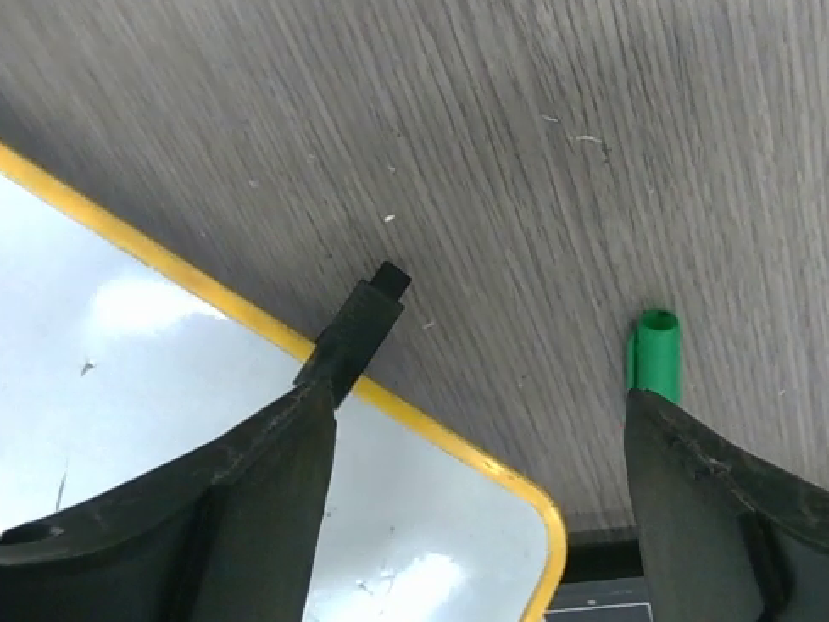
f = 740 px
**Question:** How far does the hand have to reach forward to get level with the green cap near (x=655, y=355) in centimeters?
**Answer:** ~3.5 centimetres

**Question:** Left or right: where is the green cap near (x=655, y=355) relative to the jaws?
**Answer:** Right

